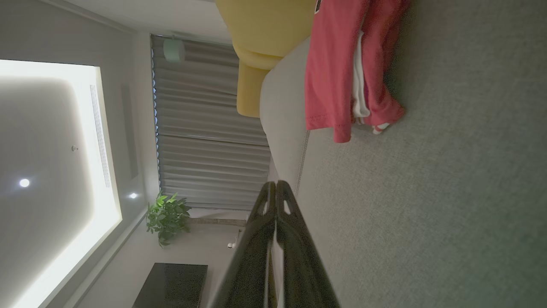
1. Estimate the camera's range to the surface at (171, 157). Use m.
around 3.9 metres
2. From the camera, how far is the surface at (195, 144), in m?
around 3.8 metres
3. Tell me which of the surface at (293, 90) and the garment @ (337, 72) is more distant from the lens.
the surface at (293, 90)
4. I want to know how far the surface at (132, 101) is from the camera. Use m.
around 3.4 metres
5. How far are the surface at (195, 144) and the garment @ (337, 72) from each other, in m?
around 3.9 metres
